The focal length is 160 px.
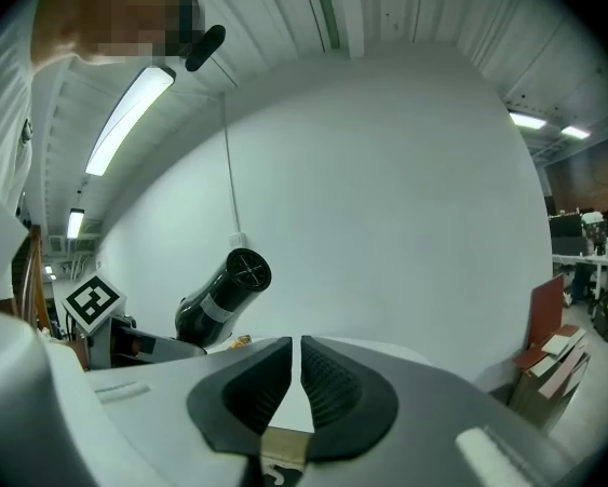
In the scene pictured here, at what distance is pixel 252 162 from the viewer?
912 mm

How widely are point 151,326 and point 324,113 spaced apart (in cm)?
233.3

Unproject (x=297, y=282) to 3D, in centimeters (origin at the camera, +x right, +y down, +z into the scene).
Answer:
(-3.3, 20.0, 82.2)

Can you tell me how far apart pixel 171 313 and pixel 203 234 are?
795 millimetres

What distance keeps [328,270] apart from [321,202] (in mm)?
341

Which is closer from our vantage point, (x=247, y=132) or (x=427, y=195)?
(x=427, y=195)

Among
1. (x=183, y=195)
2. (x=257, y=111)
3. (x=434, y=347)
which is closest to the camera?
(x=434, y=347)

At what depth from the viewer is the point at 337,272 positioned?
779mm

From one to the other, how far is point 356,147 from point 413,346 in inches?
41.74

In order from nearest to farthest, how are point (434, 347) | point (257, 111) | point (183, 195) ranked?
point (434, 347)
point (257, 111)
point (183, 195)

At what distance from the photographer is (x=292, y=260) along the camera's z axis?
2.735 ft

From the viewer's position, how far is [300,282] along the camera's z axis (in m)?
0.818

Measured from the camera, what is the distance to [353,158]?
2.553 feet

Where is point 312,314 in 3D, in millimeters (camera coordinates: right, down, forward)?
(47, 367, 794)

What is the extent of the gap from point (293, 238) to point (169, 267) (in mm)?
1078

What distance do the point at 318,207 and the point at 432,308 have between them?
764mm

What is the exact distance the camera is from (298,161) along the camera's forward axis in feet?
2.771

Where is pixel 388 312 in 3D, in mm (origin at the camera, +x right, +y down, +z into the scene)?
(413, 330, 709)

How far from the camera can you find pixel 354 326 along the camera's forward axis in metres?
0.741

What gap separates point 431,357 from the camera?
63.0cm

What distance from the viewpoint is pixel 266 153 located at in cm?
89.3

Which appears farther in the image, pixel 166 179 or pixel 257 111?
pixel 166 179

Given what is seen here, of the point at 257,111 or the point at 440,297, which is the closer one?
the point at 440,297
